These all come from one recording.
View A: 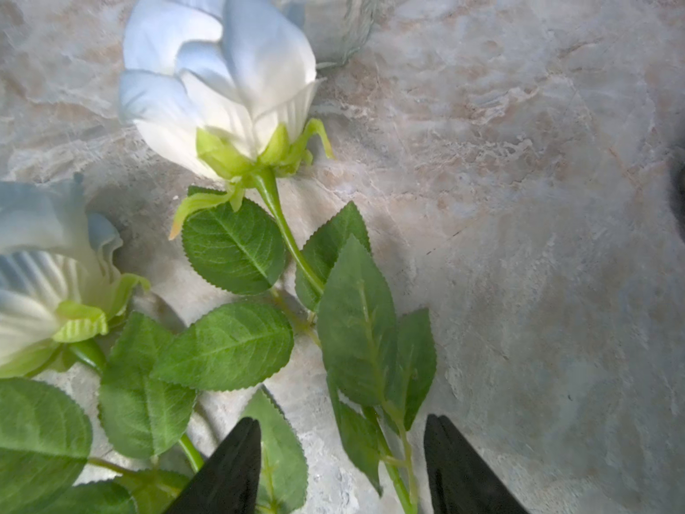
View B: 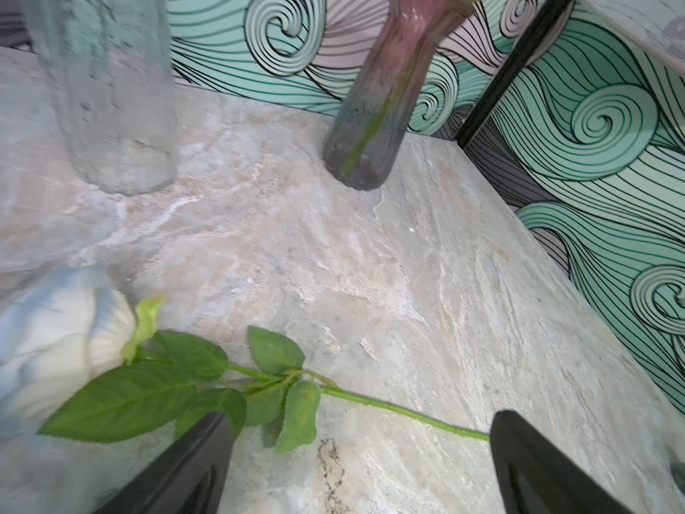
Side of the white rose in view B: left.
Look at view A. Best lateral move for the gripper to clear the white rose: right.
